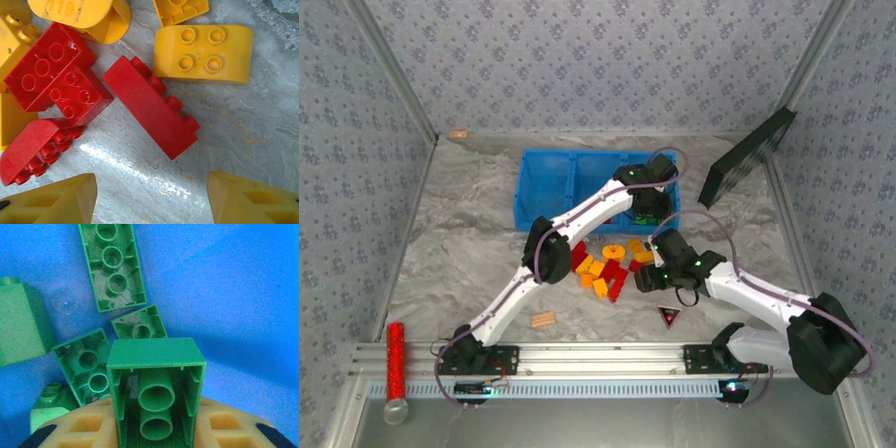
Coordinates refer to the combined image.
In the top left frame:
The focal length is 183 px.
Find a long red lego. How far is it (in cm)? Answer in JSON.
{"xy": [149, 105], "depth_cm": 10.2}
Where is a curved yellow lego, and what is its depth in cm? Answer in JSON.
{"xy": [203, 53], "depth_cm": 10.6}
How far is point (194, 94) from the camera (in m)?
0.126
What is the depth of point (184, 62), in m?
0.109
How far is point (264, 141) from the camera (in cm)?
11.7
